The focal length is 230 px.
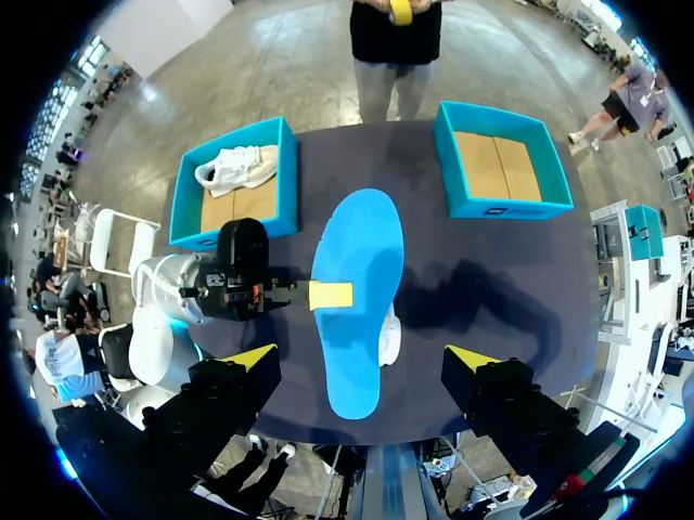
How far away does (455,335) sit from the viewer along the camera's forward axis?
0.550 metres

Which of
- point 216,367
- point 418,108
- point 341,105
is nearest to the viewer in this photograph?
point 216,367

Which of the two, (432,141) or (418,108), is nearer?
(432,141)

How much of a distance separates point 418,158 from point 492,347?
1.897ft

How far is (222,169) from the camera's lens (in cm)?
50.5

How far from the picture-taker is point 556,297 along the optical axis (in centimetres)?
53.5

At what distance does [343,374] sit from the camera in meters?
0.219

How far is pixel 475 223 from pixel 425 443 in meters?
1.195

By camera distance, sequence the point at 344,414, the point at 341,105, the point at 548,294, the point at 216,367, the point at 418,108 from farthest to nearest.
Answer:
the point at 341,105
the point at 418,108
the point at 548,294
the point at 344,414
the point at 216,367

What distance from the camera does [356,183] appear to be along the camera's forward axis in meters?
0.594

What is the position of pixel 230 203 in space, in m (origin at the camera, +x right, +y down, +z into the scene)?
(-0.412, -0.198, 0.610)

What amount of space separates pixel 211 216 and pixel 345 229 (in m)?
0.629

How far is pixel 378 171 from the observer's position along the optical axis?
0.592 meters

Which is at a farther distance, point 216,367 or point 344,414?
point 344,414

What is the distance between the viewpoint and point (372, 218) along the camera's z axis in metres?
0.213

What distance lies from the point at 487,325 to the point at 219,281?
2.024ft

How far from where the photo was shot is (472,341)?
545 millimetres

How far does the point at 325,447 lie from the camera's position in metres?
0.926

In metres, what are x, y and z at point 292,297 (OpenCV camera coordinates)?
(-0.063, 0.028, 0.197)

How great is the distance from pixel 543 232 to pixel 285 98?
2.080 meters

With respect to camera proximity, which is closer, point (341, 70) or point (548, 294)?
point (548, 294)

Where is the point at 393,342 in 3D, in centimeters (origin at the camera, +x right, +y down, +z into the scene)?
(7.2, 17.7, 50.5)

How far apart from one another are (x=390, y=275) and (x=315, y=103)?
6.235ft
